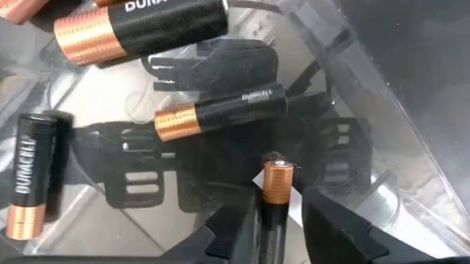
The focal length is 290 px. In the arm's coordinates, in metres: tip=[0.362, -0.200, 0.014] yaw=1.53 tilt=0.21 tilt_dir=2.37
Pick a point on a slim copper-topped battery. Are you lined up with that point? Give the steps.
Slim copper-topped battery: pixel (274, 212)
Where the gripper would land: (276, 201)
Gap right in the image ≈ -0.003 m
Gap up in the image ≈ 0.000 m
Image right, in the arm's axes = (cos(yaw), sin(yaw)) = (cos(1.53), sin(1.53)) = (0.041, 0.999)
Image up, in the arm's axes = (-sin(yaw), cos(yaw)) = (-0.999, 0.041)
Move = gap right × image right + gap up × image up = -0.003 × (0.041, 0.999) + 0.000 × (-0.999, 0.041) = (0.000, -0.003) m
New position = tip + move = (0.362, -0.200) + (0.000, -0.003) = (0.362, -0.203) m
Distance to move = √(0.000² + (-0.003)²) = 0.003 m
Lined up (within 0.02 m)? 0.003 < 0.02, so yes
